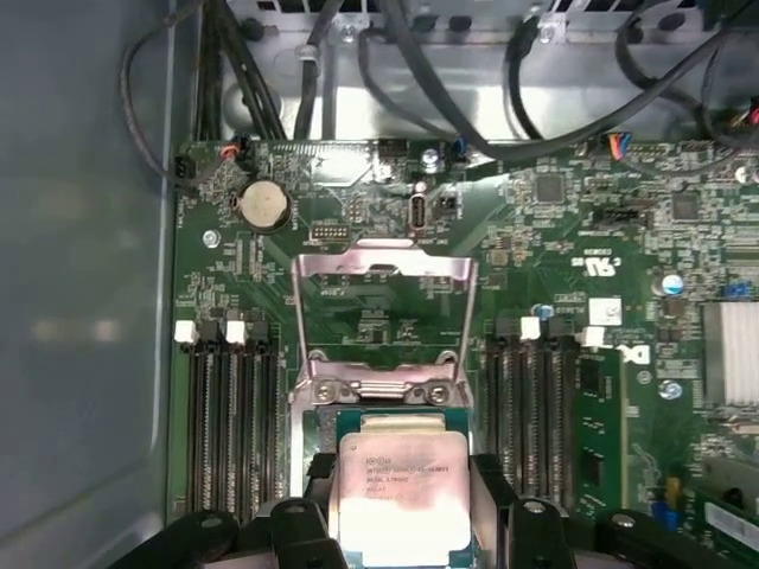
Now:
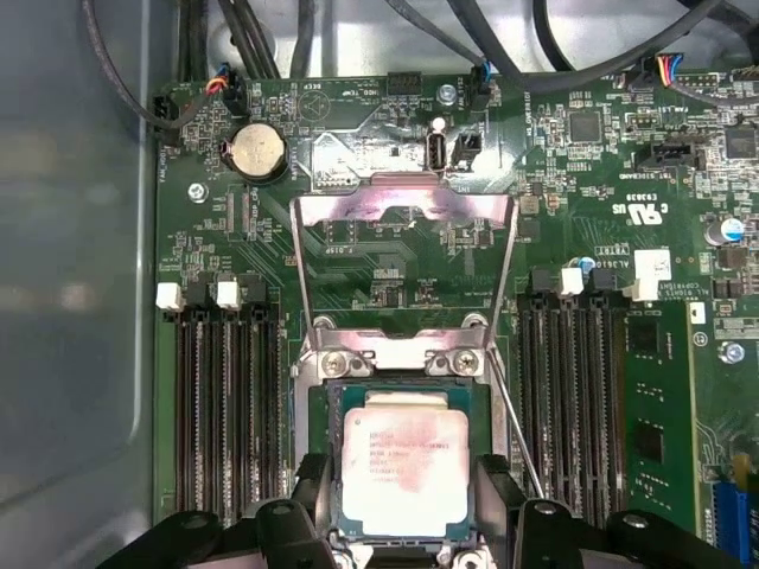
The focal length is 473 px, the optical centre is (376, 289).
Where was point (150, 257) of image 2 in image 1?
[168, 294]
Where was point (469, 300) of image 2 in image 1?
[444, 339]
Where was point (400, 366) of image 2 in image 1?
[382, 395]
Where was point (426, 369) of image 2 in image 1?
[404, 398]
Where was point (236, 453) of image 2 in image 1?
[239, 466]
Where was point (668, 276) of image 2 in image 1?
[618, 322]
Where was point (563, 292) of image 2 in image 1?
[522, 337]
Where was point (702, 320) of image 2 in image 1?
[646, 361]
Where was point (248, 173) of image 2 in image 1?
[255, 224]
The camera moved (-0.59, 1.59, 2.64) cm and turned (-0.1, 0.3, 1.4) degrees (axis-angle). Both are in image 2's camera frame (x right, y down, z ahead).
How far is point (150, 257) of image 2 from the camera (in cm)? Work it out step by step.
Same point in image 1: (168, 294)
Lens distortion: small
With the camera's turn undone = (168, 294) rotated by (0.1, -0.3, -1.4) degrees = (165, 298)
Shift in y = 298 - 257 = 41 px
Pixels from centre = 298 - 289 = 9 px
Depth = (focal length * move down - pixels from centre * move ahead) / shift = (473 * 1.59 - 9 * 2.64) / 41 = (752.07 - 23.76) / 41 = 728.31 / 41 = 17.8 cm
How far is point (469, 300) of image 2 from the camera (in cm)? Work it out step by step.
Same point in image 1: (444, 339)
Lens distortion: small
With the camera's turn undone = (444, 339) rotated by (0.1, -0.3, -1.4) degrees = (443, 336)
Shift in y = 336 - 300 = 36 px
Pixels from centre = 336 - 289 = 47 px
Depth = (focal length * move down - pixels from centre * move ahead) / shift = (473 * 1.59 - 47 * 2.64) / 36 = (752.07 - 124.08) / 36 = 627.99 / 36 = 17.4 cm
